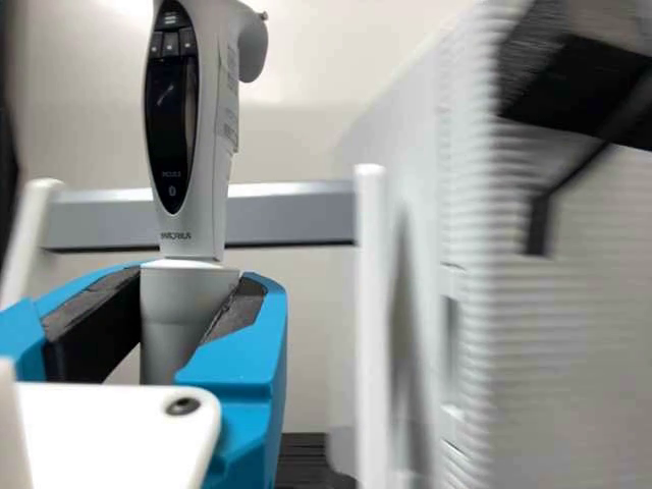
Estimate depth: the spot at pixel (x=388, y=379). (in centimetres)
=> 29.0
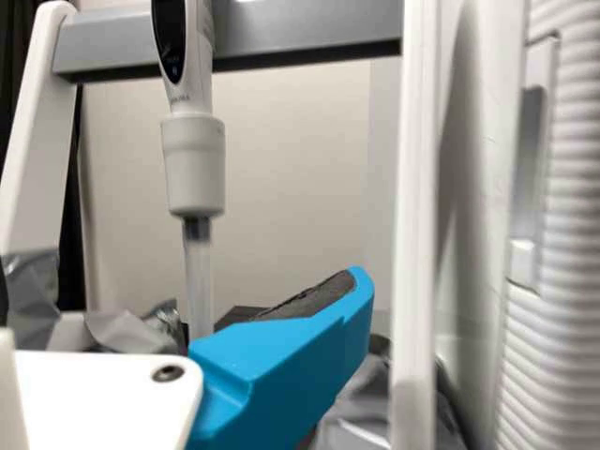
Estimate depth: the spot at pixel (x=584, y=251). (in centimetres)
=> 16.4
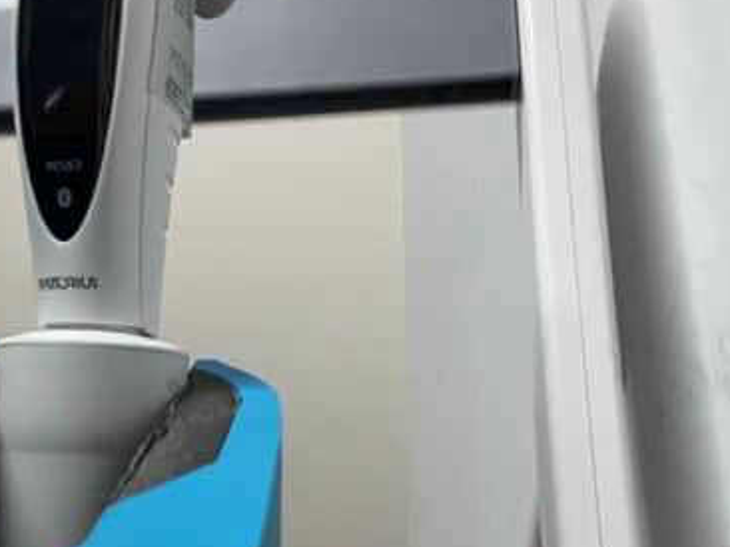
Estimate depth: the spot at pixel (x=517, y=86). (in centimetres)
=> 26.4
